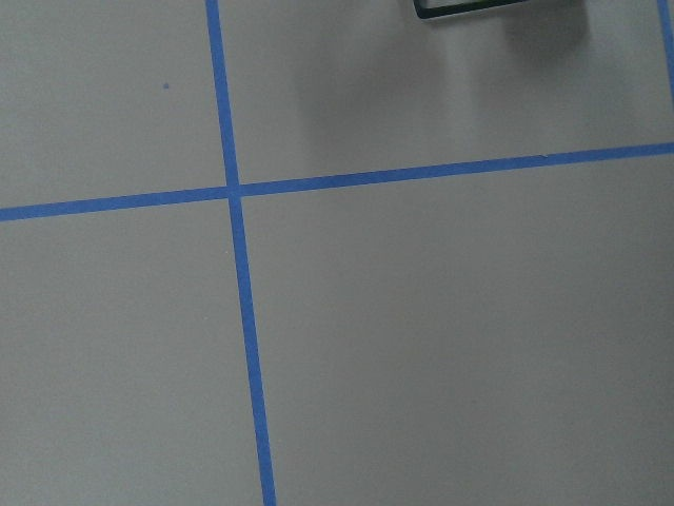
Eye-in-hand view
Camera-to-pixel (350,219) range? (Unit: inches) Its depth is about 16.1 in.
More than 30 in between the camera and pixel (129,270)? No
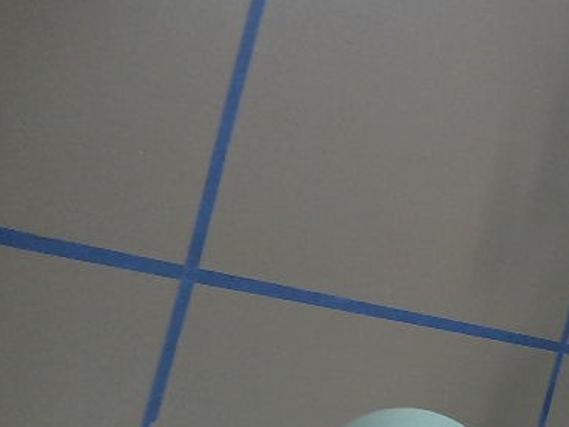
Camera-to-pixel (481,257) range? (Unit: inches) Its depth is about 23.7 in.
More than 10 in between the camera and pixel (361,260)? Yes
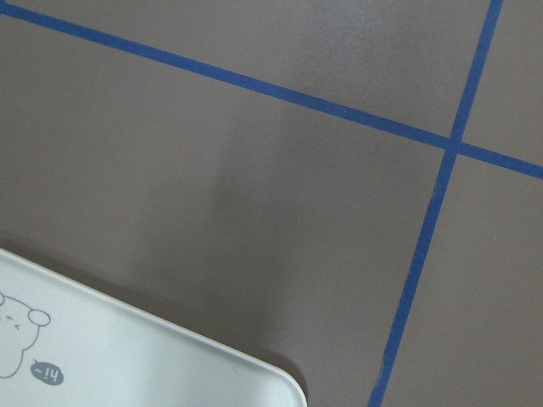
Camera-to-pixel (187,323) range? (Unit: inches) Its depth is about 12.5 in.
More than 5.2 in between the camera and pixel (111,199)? Yes
